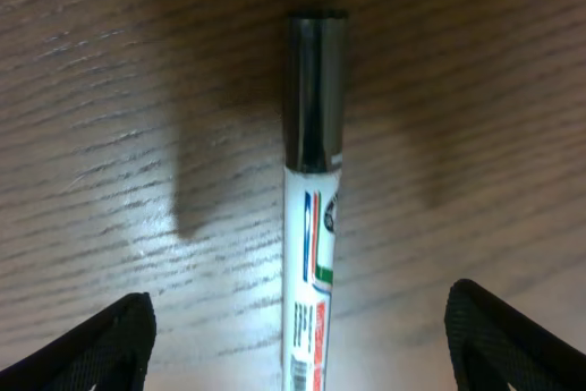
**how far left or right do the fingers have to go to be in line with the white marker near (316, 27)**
Right: 0.3 inches

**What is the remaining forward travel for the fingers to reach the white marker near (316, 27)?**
0.6 inches

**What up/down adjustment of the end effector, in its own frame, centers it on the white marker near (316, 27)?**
Up: 2.7 inches

